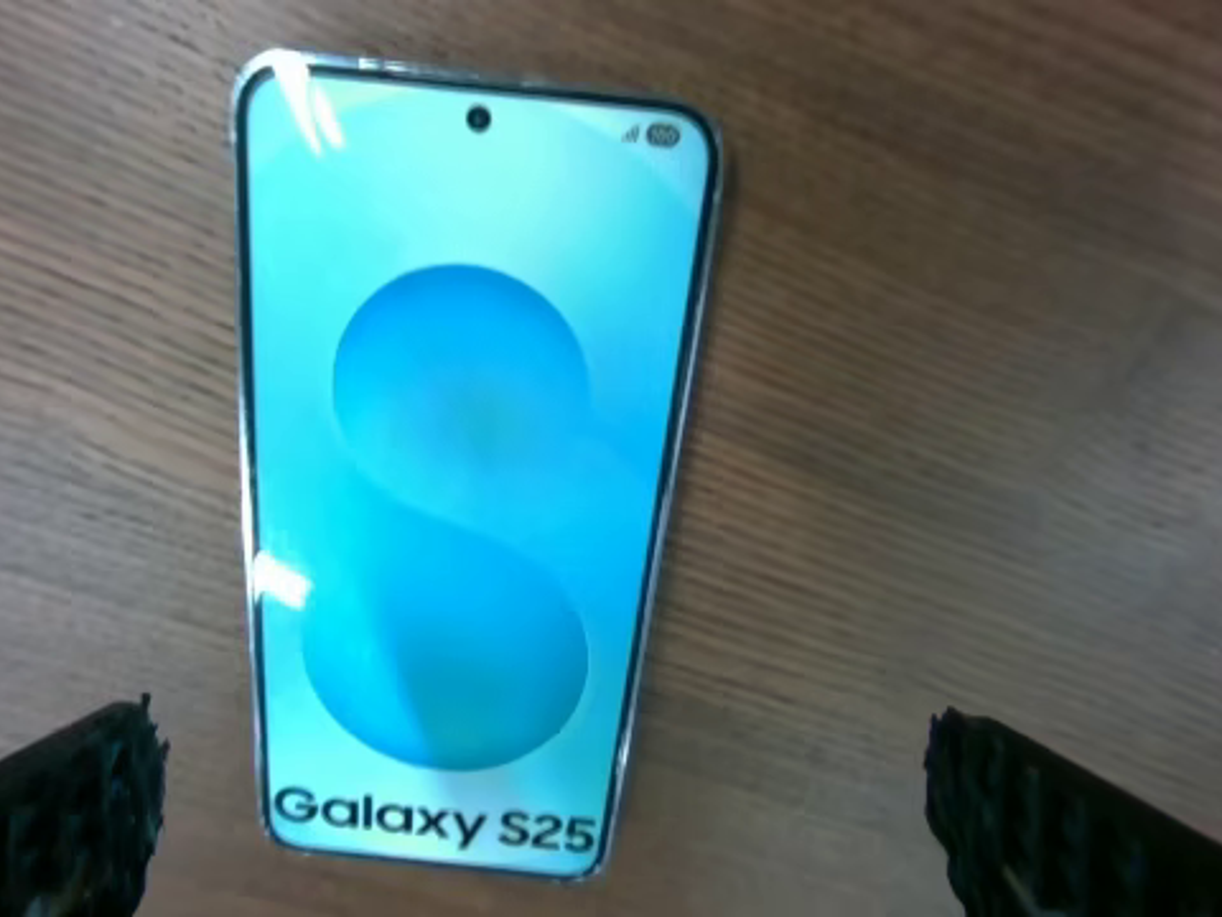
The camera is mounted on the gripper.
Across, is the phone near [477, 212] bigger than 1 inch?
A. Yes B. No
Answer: A. Yes
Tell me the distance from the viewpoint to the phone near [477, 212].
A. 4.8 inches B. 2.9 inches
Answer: A. 4.8 inches
